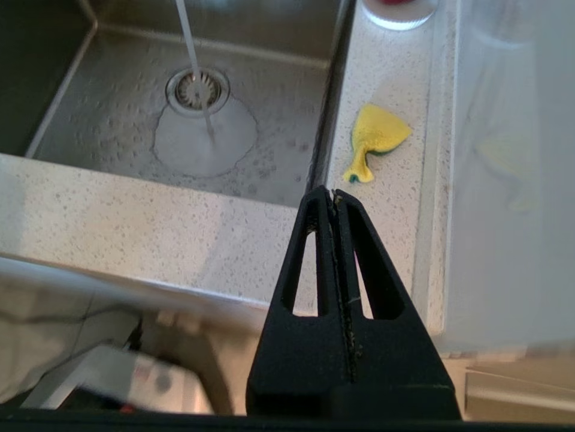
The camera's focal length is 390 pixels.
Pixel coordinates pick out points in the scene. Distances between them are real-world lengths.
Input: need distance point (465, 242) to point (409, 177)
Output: 11.7cm
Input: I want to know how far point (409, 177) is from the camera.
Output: 42.7cm
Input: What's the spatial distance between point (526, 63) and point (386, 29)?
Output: 24.3cm
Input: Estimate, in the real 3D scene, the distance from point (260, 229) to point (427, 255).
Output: 16.5cm
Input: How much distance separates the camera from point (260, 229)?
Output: 40.1cm
